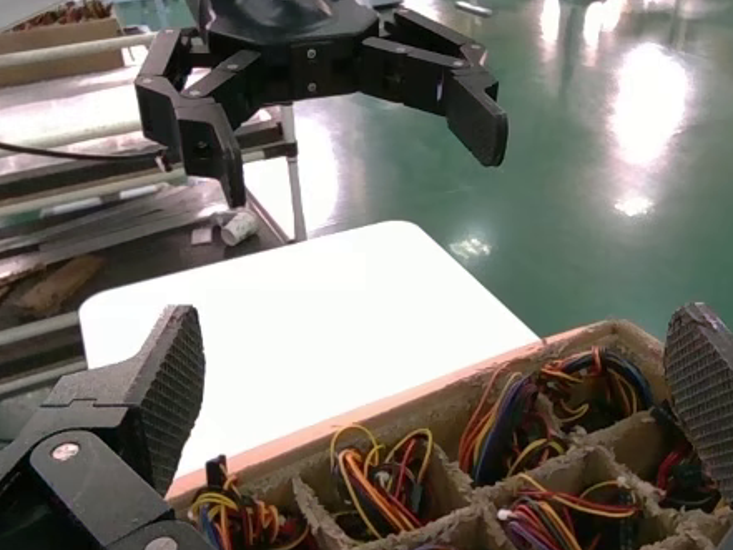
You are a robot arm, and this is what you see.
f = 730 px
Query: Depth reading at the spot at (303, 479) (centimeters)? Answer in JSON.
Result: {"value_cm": 48.6}
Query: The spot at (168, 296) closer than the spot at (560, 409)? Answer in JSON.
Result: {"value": false}
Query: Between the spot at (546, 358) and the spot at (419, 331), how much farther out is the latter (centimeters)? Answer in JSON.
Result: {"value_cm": 53.7}
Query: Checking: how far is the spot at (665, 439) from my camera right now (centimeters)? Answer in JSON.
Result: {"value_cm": 51.5}
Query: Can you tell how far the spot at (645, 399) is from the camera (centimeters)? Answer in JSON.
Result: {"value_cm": 52.0}
